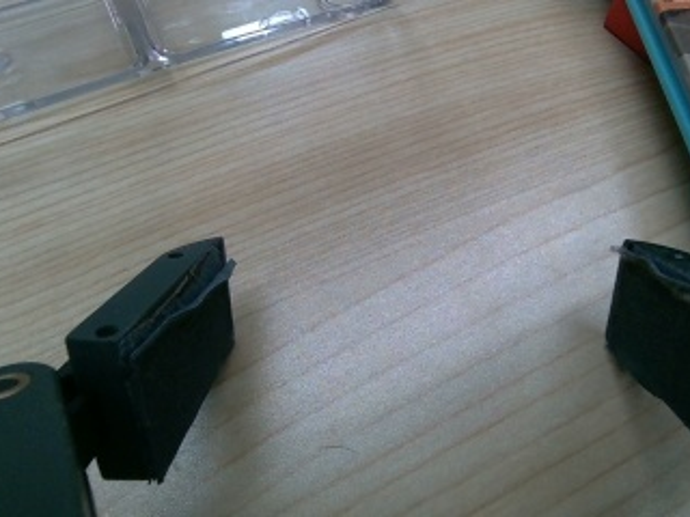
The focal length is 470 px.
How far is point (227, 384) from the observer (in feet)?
0.320

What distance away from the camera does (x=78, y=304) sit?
10.8cm

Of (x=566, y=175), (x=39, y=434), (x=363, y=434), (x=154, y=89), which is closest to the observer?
(x=39, y=434)

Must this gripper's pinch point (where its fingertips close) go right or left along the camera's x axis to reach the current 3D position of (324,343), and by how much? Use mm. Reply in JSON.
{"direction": "left", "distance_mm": 21}

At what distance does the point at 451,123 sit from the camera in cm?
12.5

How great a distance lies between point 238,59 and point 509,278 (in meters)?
0.101

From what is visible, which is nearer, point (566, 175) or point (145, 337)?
point (145, 337)

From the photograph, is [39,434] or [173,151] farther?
[173,151]

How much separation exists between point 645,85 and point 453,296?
0.287 ft

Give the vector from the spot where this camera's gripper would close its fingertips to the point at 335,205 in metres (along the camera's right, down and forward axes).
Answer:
(-0.019, -0.020, 0.003)

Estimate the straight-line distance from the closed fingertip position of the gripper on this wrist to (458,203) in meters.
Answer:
0.024

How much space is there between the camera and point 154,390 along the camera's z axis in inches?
2.59

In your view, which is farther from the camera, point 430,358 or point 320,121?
point 320,121

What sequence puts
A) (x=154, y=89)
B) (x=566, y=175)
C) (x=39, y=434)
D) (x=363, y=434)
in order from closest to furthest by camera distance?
(x=39, y=434)
(x=363, y=434)
(x=566, y=175)
(x=154, y=89)

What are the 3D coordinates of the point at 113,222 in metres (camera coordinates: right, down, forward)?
(-0.056, -0.009, 0.117)

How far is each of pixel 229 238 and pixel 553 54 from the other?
0.351ft

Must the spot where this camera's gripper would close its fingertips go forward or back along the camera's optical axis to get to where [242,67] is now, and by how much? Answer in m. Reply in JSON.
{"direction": "forward", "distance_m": 0.026}

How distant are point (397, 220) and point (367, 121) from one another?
3.2cm

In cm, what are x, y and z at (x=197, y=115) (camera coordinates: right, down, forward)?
(-4.0, -4.0, 13.1)

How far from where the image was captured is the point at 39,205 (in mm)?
121

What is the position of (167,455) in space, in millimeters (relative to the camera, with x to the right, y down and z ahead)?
(-26, 29, 69)

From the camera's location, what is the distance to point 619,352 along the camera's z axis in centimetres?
9.1

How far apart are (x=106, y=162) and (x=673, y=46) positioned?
145 mm

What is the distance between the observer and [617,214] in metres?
0.110

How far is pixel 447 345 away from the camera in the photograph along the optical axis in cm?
9.8

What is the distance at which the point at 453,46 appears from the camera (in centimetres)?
13.8

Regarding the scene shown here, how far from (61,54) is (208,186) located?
0.071 metres
